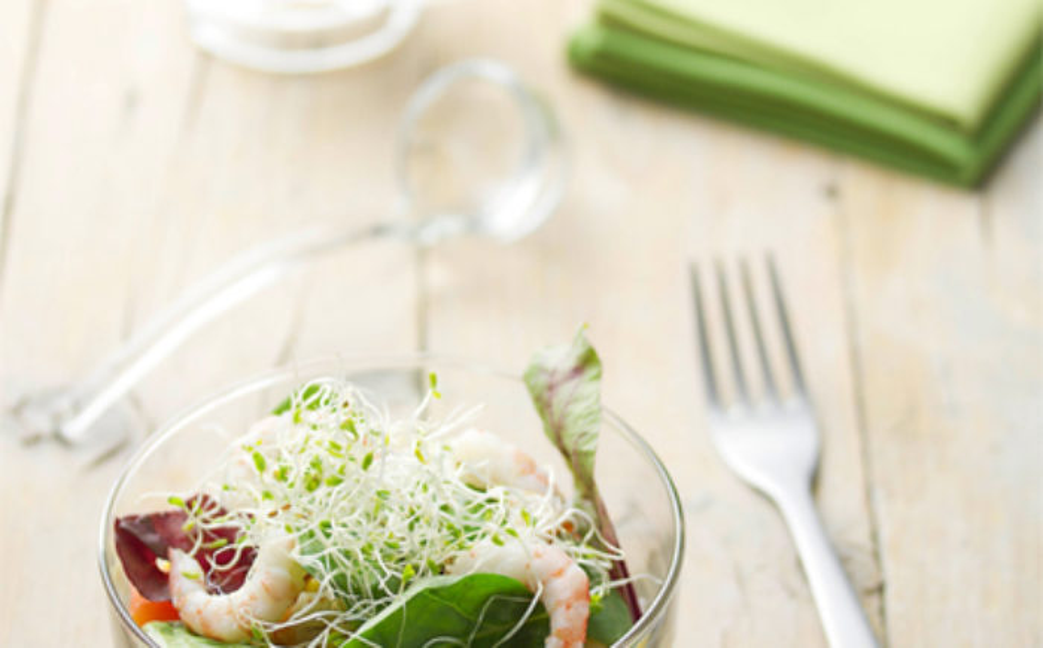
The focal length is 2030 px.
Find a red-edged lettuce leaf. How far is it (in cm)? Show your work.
Position in the image: (578, 429)
Opposite edges: (558, 346), (635, 620)
Span in the image = √((635 - 558)² + (620 - 346)²) = 285 px
Actual span ≈ 5.3 cm
Depth = focal length · actual span / span in the image = 2030 · 5.3 / 285 = 37.8 cm
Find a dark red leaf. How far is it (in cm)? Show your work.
Position in the image: (175, 535)
Opposite edges: (116, 542), (252, 559)
Span in the image = √((252 - 116)² + (559 - 542)²) = 137 px
Actual span ≈ 2.5 cm
Depth = focal length · actual span / span in the image = 2030 · 2.5 / 137 = 37.0 cm
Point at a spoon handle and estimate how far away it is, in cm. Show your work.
Position in the image: (179, 328)
Opposite edges: (27, 432), (397, 224)
Span in the image = √((397 - 27)² + (432 - 224)²) = 424 px
Actual span ≈ 10.4 cm
Depth = focal length · actual span / span in the image = 2030 · 10.4 / 424 = 49.8 cm
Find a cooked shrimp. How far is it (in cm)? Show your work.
Position in the image: (496, 462)
Opposite edges: (450, 443), (549, 484)
Span in the image = √((549 - 450)² + (484 - 443)²) = 107 px
Actual span ≈ 2.0 cm
Depth = focal length · actual span / span in the image = 2030 · 2.0 / 107 = 37.9 cm
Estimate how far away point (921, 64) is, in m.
0.59
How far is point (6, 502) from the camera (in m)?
0.45
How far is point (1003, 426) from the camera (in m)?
0.49
